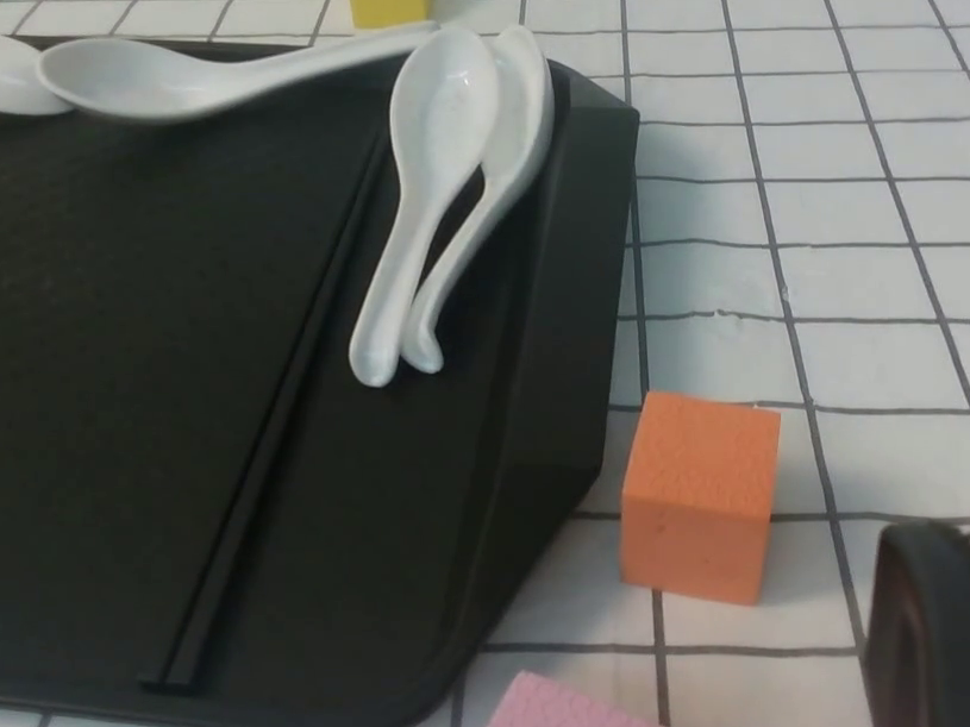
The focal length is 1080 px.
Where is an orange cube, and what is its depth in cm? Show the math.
Location: (700, 493)
Endpoints: (682, 595), (713, 401)
Size in pixels = sqrt((713 - 682)^2 + (595 - 401)^2) = 196 px
Physical size ≈ 4.3 cm
Distance = focal length * physical size / size in pixels = 1080 * 4.3 / 196 = 23.7 cm
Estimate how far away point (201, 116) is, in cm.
38.2
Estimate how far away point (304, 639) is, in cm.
23.1
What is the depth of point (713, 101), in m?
0.390
